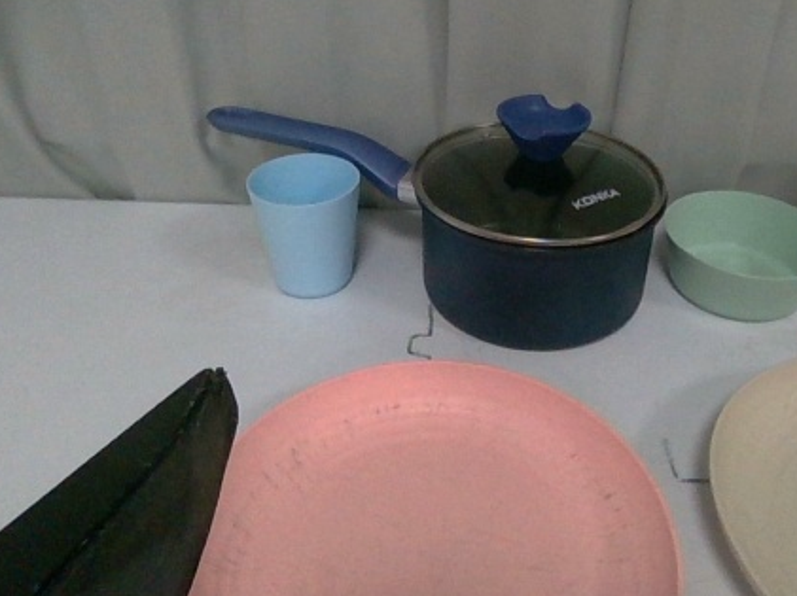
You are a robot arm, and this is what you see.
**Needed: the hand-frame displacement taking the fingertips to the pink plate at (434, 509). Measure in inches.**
left by 0.8 inches, down by 10.1 inches, forward by 7.2 inches

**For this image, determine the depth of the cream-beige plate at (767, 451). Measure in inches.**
16.3 inches

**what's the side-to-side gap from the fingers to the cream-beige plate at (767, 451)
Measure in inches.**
right by 6.4 inches

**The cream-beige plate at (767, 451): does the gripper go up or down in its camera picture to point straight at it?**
down

